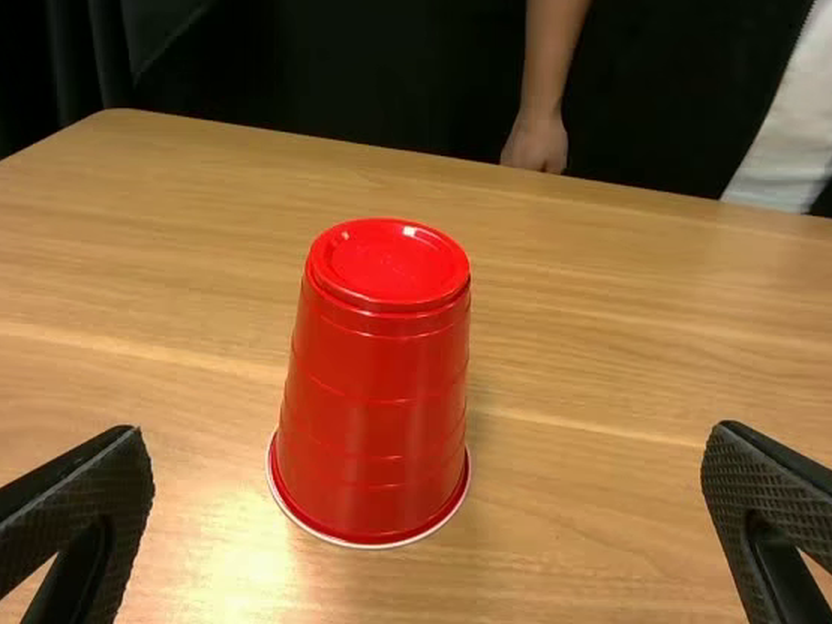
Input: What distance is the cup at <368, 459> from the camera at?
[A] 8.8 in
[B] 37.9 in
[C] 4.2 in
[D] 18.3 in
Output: [A] 8.8 in
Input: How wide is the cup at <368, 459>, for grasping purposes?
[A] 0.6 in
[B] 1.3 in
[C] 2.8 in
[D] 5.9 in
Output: [C] 2.8 in
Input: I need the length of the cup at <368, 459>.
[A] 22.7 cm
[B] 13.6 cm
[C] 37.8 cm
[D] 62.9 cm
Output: [B] 13.6 cm
